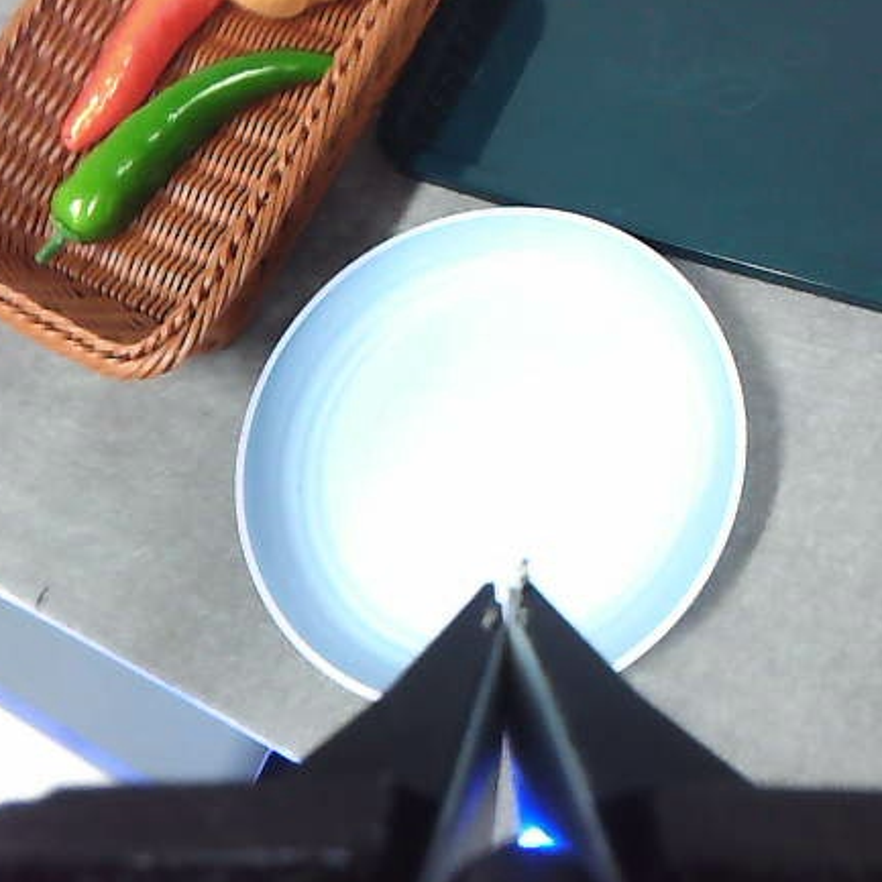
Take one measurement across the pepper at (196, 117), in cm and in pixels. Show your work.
Physical size ≈ 13.6 cm
Edge pixels: (54, 226), (287, 49)
Size in pixels = sqrt((287 - 54)^2 + (226 - 49)^2) = 293 px
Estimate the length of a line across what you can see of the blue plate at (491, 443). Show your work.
Physical size ≈ 19.7 cm
Edge pixels: (237, 475), (745, 417)
Size in pixels = sqrt((745 - 237)^2 + (475 - 417)^2) = 511 px
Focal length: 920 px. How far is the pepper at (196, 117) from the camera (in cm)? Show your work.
Depth = focal length * physical size / size in pixels = 920 * 13.6 / 293 = 42.7 cm
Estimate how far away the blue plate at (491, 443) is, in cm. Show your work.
Depth = focal length * physical size / size in pixels = 920 * 19.7 / 511 = 35.5 cm
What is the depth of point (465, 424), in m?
0.371
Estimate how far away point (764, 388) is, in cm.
34.1
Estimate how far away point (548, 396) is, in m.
0.365
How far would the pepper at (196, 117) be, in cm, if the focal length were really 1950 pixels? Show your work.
Depth = focal length * physical size / size in pixels = 1950 * 13.6 / 293 = 90.5 cm
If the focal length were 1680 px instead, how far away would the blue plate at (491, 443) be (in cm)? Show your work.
Depth = focal length * physical size / size in pixels = 1680 * 19.7 / 511 = 64.8 cm
